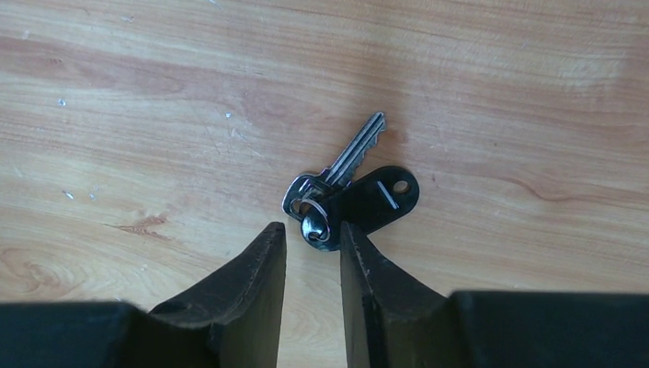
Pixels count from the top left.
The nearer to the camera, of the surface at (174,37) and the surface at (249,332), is the surface at (249,332).
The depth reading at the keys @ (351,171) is 149 millimetres.
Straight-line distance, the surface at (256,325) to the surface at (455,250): 101 millimetres.
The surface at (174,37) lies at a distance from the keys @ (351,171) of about 82 millimetres.
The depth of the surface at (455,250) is 158 millimetres.
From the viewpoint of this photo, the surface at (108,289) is 181 millimetres away.
